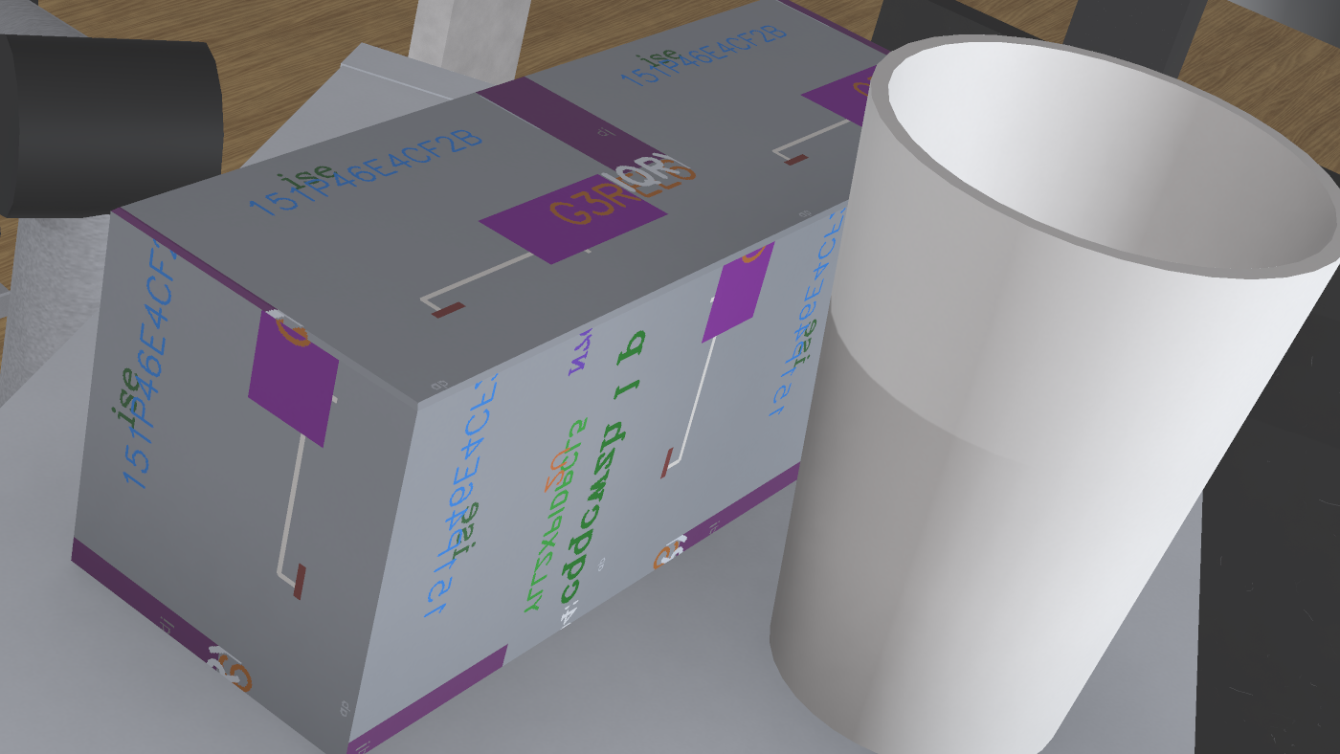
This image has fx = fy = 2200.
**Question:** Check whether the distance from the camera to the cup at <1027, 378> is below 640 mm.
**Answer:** yes

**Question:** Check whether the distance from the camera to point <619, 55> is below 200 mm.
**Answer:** no

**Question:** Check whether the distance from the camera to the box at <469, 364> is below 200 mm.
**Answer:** no

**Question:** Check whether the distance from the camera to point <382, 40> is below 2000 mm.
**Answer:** no

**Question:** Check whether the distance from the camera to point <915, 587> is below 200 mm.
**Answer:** no

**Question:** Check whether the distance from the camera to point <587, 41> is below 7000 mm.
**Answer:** yes

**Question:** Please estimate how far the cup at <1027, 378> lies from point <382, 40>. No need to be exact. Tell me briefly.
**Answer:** Straight-line distance, the cup at <1027, 378> to point <382, 40>: 3831 mm.

